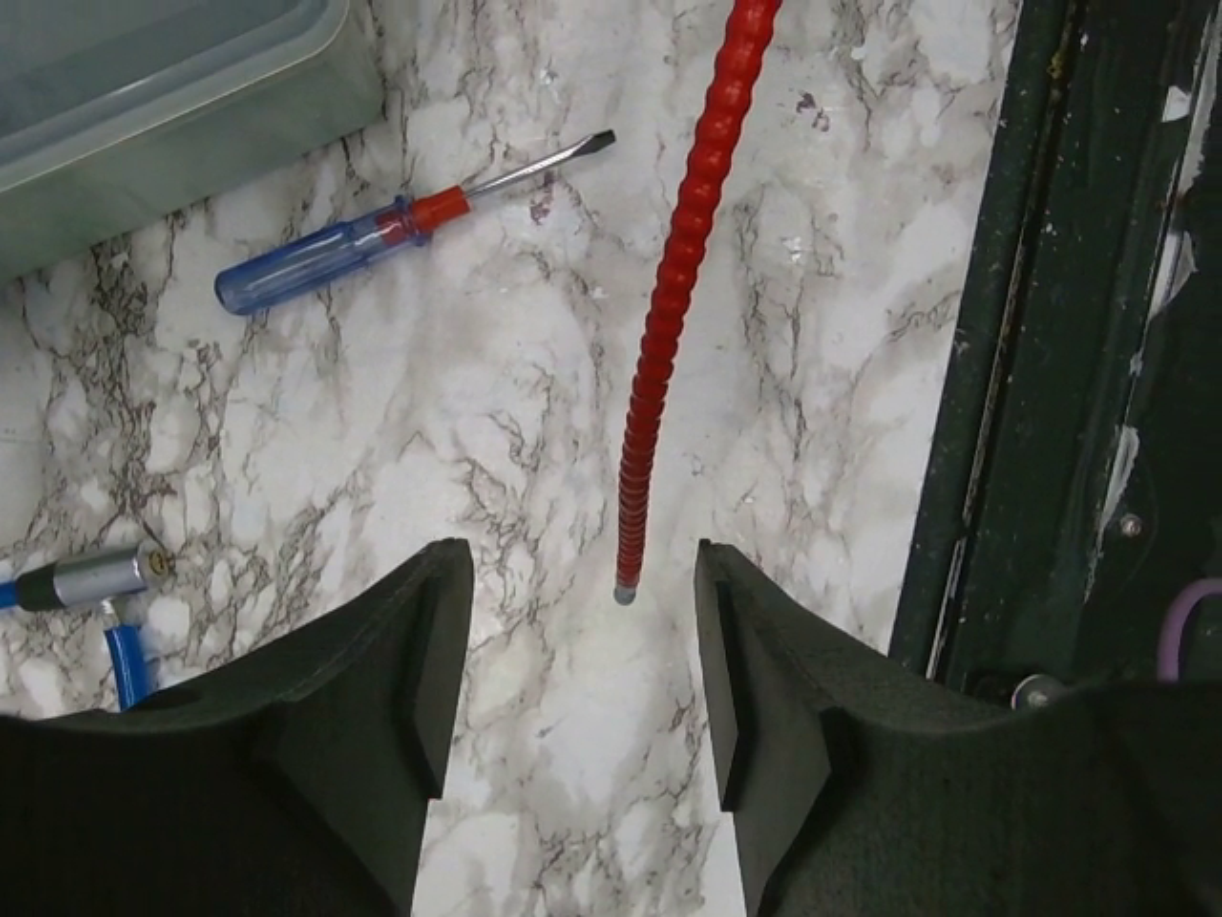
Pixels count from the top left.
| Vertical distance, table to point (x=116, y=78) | 12.3 centimetres |
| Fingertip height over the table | 21.8 centimetres |
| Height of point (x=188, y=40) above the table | 12.4 centimetres |
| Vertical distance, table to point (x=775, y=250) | 0.0 centimetres |
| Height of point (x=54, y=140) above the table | 11.6 centimetres |
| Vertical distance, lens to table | 36.4 centimetres |
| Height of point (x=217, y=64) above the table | 11.6 centimetres |
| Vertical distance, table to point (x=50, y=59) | 13.7 centimetres |
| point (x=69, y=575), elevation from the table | 2.2 centimetres |
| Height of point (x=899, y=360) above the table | 0.0 centimetres |
